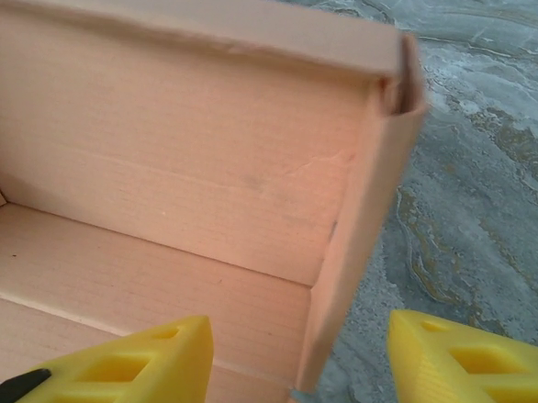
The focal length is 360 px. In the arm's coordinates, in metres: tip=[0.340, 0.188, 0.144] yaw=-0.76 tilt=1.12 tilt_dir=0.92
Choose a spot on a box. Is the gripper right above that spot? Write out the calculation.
Box: pixel (207, 144)
Spot straight below the gripper: (355, 401)
Error right in the picture ≈ -0.020 m
Error up in the picture ≈ 0.047 m
Picture right, in the arm's axes = (cos(yaw), sin(yaw)) = (cos(-0.76), sin(-0.76)) = (0.725, -0.689)
Picture up, in the arm's axes = (-sin(yaw), cos(yaw)) = (0.689, 0.725)
Move = error right · picture right + error up · picture up = -0.020 · (0.725, -0.689) + 0.047 · (0.689, 0.725) = (0.018, 0.048) m
Goal = tip + move = (0.340, 0.188) + (0.018, 0.048) = (0.358, 0.236) m
Length of the move = √(0.018² + 0.048²) = 0.051 m
Lined up (within 0.02 m)? 0.051 ≥ 0.02, so no
